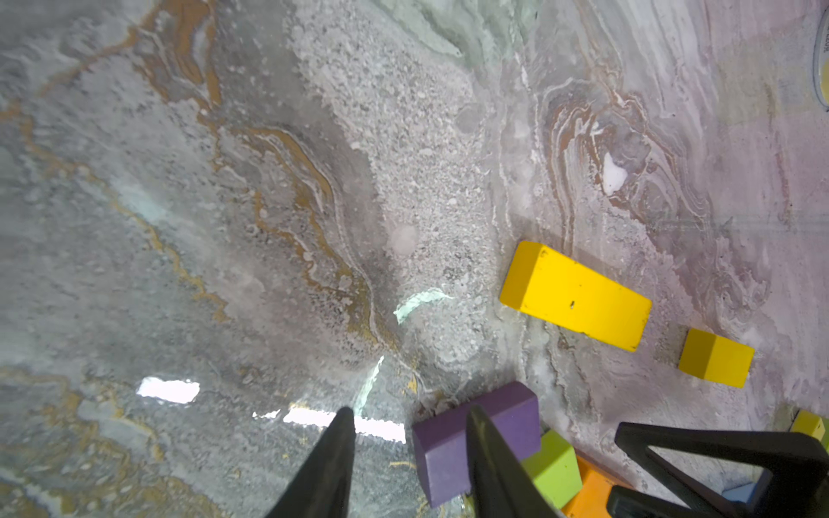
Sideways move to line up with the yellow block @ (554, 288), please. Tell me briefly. Looks like 6.5 centimetres to the right.
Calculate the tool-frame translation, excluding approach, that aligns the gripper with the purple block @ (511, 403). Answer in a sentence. The gripper should go 4.6 centimetres to the right and 3.0 centimetres down.
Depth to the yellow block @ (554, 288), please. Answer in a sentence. Its depth is about 13.2 centimetres.
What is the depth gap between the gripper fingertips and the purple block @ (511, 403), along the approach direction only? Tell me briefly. 2.9 centimetres ahead.
